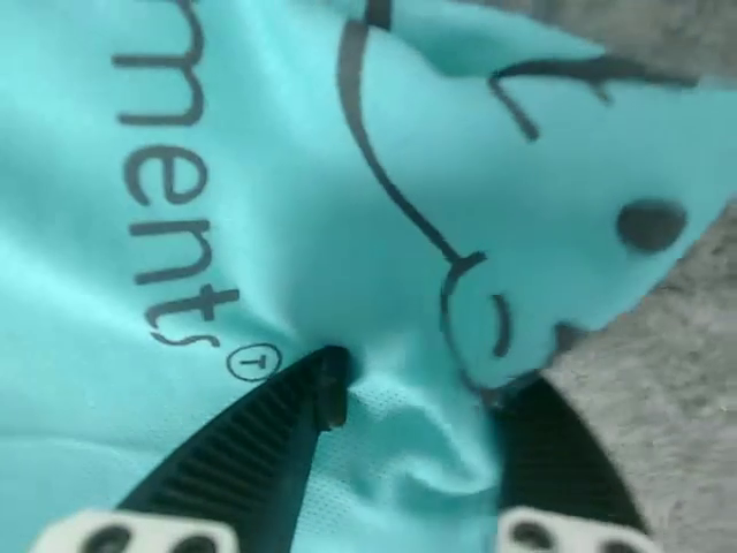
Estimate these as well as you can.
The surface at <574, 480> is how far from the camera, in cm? Estimated at 8.6 cm.
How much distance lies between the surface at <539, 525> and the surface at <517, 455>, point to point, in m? Approximately 0.019 m.
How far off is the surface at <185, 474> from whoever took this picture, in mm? 87 mm from the camera.
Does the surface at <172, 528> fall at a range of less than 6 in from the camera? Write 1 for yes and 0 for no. 1
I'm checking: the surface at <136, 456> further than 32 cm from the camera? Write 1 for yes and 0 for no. 0
